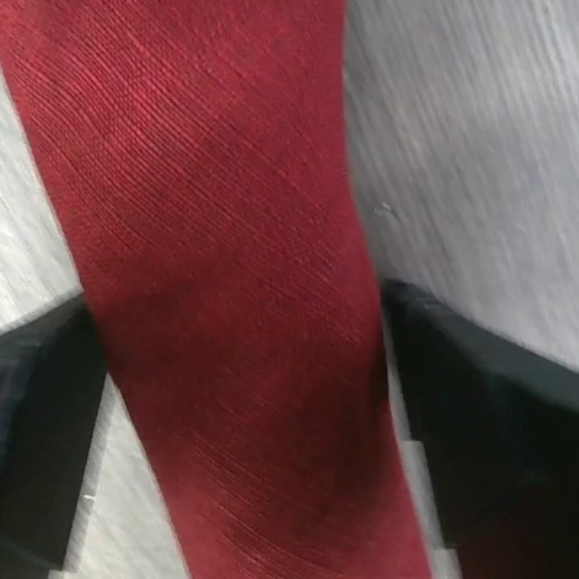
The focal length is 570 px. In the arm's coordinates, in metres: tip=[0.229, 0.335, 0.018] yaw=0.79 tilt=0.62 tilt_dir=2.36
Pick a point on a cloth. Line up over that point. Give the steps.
Cloth: pixel (169, 45)
Going straight down, the gripper lands at: (255, 298)
Offset right in the image ≈ -0.015 m
Offset up in the image ≈ 0.060 m
Image right, in the arm's axes = (cos(yaw), sin(yaw)) = (cos(0.79), sin(0.79)) = (0.704, 0.710)
Image up, in the arm's axes = (-sin(yaw), cos(yaw)) = (-0.710, 0.704)
Move = offset right × image right + offset up × image up = -0.015 × (0.704, 0.710) + 0.060 × (-0.710, 0.704) = (-0.053, 0.032) m
New position = tip + move = (0.229, 0.335) + (-0.053, 0.032) = (0.176, 0.367) m
Distance to move = √((-0.053)² + 0.032²) = 0.062 m
Already lined up (within 0.02 m)? 0.062 ≥ 0.02, so no
